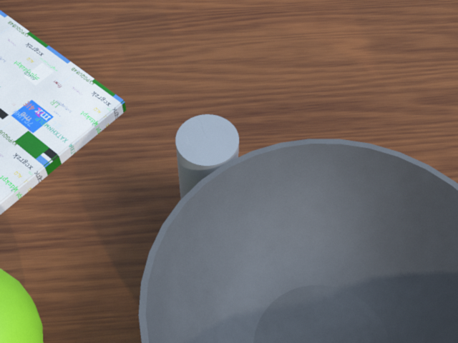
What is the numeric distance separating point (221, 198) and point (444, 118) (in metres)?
0.172

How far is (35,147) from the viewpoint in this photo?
41.8 centimetres

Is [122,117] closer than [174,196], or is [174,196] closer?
[174,196]

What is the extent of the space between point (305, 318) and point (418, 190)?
8.7 cm

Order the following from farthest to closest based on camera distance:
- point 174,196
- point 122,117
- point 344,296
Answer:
1. point 122,117
2. point 174,196
3. point 344,296

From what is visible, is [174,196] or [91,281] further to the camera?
[174,196]

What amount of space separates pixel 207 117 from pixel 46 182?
4.55 inches

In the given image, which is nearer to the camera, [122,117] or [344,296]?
[344,296]

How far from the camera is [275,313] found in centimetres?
36.8

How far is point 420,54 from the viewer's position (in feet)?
1.555

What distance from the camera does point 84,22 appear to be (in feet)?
1.599

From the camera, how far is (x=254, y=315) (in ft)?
1.204

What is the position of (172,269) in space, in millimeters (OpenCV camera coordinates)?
(-27, 46, 336)

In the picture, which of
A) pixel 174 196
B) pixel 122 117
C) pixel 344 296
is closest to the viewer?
pixel 344 296

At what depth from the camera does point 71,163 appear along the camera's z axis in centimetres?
42.3

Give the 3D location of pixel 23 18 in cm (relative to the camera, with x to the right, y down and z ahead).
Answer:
(-14.1, -10.5, 48.9)

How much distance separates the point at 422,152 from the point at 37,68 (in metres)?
0.245

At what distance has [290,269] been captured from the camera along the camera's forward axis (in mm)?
380

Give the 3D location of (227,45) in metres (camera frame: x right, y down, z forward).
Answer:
(-0.001, -0.084, 0.477)

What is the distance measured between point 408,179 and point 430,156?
82 mm

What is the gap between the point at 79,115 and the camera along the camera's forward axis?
43.2 cm

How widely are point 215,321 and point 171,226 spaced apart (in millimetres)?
60

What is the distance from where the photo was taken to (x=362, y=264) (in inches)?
14.89
